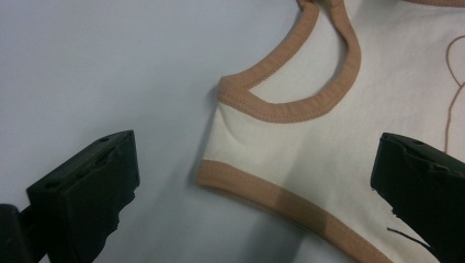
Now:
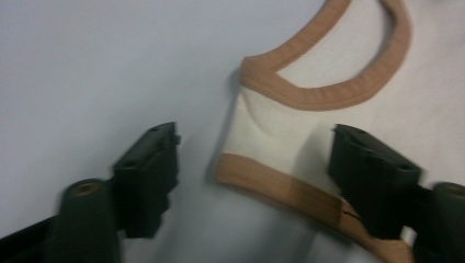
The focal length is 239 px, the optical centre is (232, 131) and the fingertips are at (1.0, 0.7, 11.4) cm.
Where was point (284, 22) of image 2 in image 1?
[256, 46]
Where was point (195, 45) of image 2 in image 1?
[177, 64]
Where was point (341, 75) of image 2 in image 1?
[303, 92]
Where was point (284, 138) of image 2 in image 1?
[256, 146]
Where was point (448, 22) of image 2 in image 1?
[388, 51]
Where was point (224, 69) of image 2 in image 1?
[202, 86]
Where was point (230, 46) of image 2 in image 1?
[209, 66]
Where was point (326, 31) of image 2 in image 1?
[291, 54]
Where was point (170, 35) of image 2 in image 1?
[154, 54]
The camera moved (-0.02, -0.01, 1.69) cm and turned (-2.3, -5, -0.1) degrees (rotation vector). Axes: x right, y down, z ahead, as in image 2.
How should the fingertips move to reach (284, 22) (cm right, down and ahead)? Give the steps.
Match in image 1: (256, 46)
Lens distortion: small
Corrected for the turn = (256, 46) rotated by (2.3, 5, 0.1) degrees = (278, 34)
Parallax in y = 34 - 22 = 12 px
Pixels from centre = 34 - 131 = -97 px
Depth = (focal length * move down - pixels from centre * move ahead) / parallax = (239 * (-0.01) - (-97) * 1.69) / 12 = (-2.39 - (-163.93)) / 12 = 161.54 / 12 = 13.5 cm
Right of the camera = (x - centre x) * depth / focal length = (284 - 232) * 13.5 / 239 = 2.9 cm
Down from the camera = (y - centre y) * depth / focal length = (22 - 131) * 13.5 / 239 = -6.2 cm
Offset = (right, down, depth) - fingertips = (2.9, -6.2, 13.5) - (1.0, 0.7, 11.4) = (1.9, -6.9, 2.1) cm
Between the fingers? no
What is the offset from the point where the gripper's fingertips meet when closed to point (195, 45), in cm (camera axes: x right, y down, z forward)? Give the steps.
Match in image 1: (177, 64)
Lens distortion: small
Corrected for the turn = (177, 64) rotated by (2.3, 5, 0.1) degrees = (198, 55)
Parallax in y = 55 - 45 = 10 px
Pixels from centre = 55 - 131 = -76 px
Depth = (focal length * move down - pixels from centre * move ahead) / parallax = (239 * (-0.01) - (-76) * 1.69) / 10 = (-2.39 - (-128.44)) / 10 = 126.05 / 10 = 12.6 cm
Right of the camera = (x - centre x) * depth / focal length = (195 - 232) * 12.6 / 239 = -2.0 cm
Down from the camera = (y - centre y) * depth / focal length = (45 - 131) * 12.6 / 239 = -4.5 cm
Offset = (right, down, depth) - fingertips = (-2.0, -4.5, 12.6) - (1.0, 0.7, 11.4) = (-3.0, -5.2, 1.2) cm
Between the fingers? no
